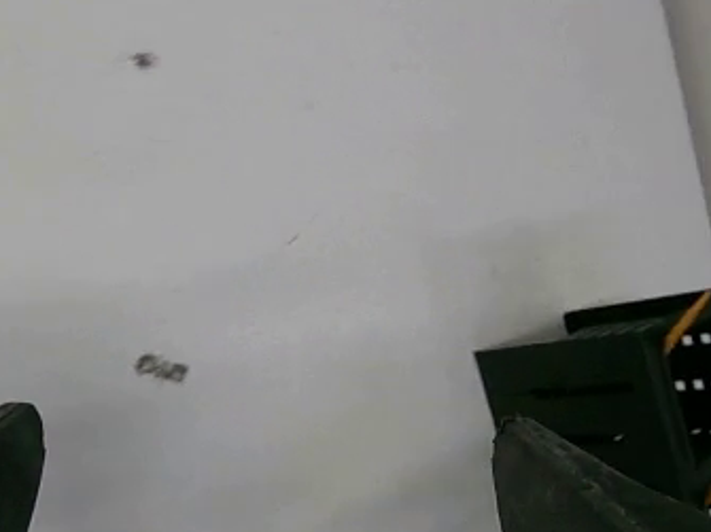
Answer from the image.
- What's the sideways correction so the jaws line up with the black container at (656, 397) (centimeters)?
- right 20.3 cm
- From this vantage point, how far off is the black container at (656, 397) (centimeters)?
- roughly 45.9 cm
